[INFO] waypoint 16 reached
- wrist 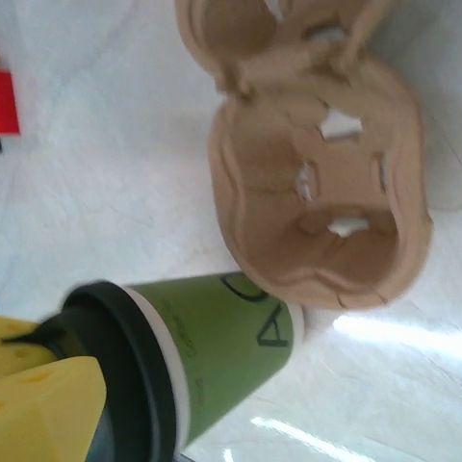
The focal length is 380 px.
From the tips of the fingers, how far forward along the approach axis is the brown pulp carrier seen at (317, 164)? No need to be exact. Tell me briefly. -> 0.13 m more.
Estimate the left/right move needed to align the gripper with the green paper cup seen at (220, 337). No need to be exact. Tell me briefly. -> Should be 0.03 m left.
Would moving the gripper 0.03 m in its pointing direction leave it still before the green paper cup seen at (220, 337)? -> yep
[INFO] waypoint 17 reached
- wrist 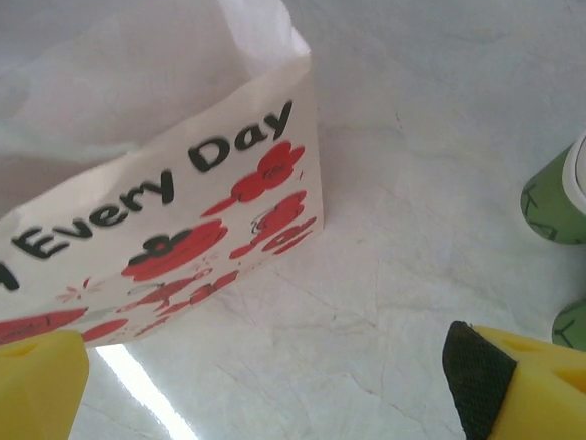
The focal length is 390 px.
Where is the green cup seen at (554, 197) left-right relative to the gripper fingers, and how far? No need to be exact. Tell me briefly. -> Just about 0.21 m right.
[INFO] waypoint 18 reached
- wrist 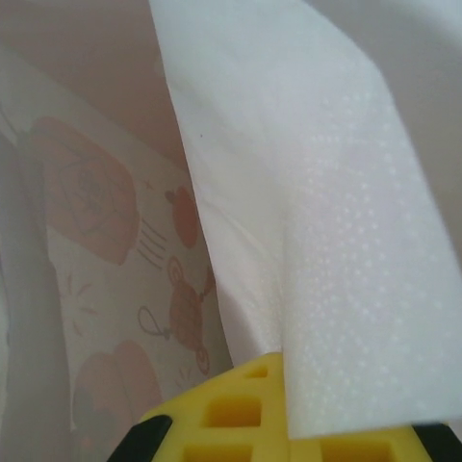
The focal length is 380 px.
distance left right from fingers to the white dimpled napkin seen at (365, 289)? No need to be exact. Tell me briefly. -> Approximately 0.01 m right.
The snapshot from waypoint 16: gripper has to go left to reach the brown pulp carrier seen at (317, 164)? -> nope
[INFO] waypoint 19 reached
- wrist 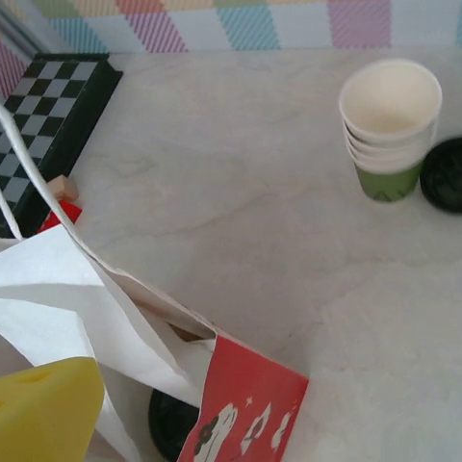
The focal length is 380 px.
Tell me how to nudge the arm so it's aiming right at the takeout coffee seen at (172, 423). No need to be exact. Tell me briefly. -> 0.09 m left and 0.19 m down, roughly.
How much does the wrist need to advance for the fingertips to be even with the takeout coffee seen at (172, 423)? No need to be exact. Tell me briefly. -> Around 0.13 m forward.
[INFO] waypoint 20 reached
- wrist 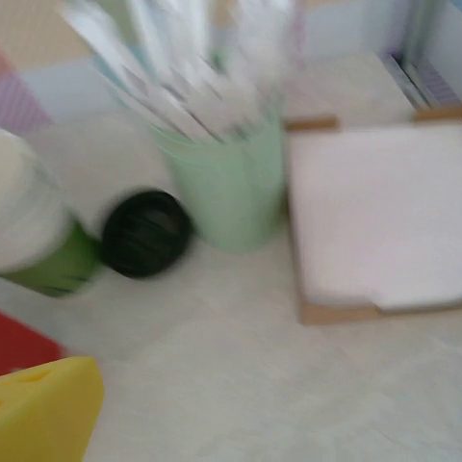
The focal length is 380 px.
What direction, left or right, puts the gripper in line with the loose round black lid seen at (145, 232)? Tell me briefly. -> Confirmed: left.
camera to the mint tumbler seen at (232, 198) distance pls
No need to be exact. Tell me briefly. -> Around 0.32 m.
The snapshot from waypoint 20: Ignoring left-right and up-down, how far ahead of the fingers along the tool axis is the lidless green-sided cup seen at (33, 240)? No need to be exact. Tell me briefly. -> 0.17 m in the pointing direction.
